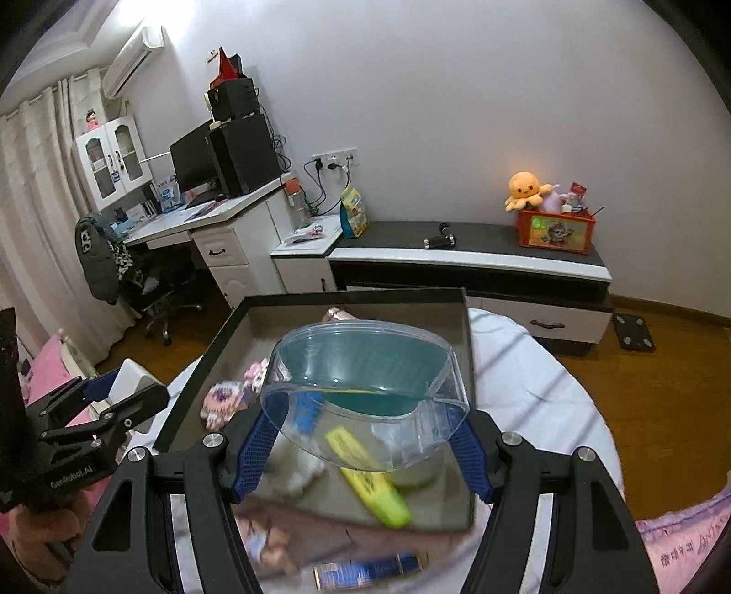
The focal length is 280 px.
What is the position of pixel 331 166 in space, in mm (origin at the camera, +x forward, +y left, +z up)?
(1245, 137, 723)

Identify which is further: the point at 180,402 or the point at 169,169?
the point at 169,169

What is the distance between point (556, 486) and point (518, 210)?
1.15m

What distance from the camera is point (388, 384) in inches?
3.17

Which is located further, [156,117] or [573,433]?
[156,117]

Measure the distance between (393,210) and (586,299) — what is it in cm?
97.8

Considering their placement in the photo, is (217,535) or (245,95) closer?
(217,535)

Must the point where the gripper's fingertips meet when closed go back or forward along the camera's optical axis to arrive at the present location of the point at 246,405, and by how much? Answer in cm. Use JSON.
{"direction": "forward", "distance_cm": 14.4}

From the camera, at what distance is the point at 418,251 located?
3.538 ft

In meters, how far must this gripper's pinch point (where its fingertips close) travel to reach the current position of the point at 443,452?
0.13

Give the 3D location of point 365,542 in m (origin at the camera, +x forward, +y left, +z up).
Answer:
(0.166, -0.005, -0.178)

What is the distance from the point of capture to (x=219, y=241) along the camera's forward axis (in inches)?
43.35

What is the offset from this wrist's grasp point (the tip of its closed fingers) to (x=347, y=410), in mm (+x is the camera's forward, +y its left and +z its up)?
(-48, 5, 8)

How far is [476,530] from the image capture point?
0.15 metres

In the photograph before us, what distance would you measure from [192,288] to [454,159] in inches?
73.37

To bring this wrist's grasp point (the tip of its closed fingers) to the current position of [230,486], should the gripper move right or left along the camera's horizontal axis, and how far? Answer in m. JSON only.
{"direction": "left", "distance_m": 0.036}

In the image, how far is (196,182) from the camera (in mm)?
1391

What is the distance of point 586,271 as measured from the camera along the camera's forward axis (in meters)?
0.79

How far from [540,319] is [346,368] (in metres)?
1.14

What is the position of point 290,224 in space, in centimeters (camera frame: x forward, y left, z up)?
(137.6, 35.9, 46.2)

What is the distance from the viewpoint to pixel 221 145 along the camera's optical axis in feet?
3.25

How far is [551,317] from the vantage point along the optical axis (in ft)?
3.07

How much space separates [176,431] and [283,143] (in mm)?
1455

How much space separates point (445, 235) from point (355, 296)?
2.863 feet

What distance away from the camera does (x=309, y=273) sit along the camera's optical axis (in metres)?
1.27

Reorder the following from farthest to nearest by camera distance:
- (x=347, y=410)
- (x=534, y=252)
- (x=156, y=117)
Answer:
(x=156, y=117) > (x=534, y=252) > (x=347, y=410)

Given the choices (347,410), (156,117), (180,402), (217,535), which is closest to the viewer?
(217,535)
